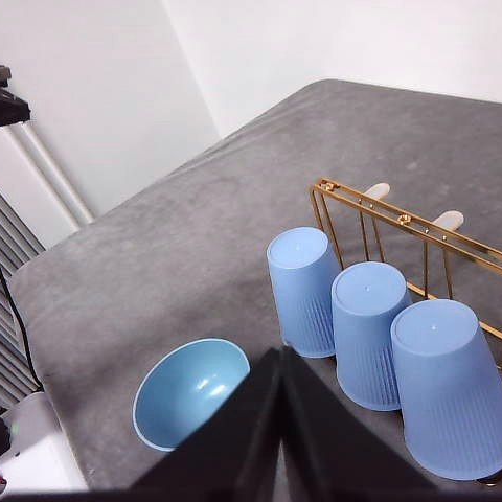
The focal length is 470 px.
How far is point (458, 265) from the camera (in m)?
0.548
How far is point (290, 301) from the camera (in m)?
0.422
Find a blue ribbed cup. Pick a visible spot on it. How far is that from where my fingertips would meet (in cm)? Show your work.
Where the fingertips would meet: pixel (282, 362), depth ≈ 12.3 cm
Blue ribbed cup: pixel (460, 424), depth ≈ 30.6 cm
Forward = object depth - fingertip depth = 30.6 - 12.3 = 18.3 cm
Right of the fingertips ≈ 11.6 cm
Down from the fingertips ≈ 8.3 cm
Distance = √(forward² + right² + down²) = √(18.3² + 11.6² + 8.3²) = 23.2 cm
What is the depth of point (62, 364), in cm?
62.9
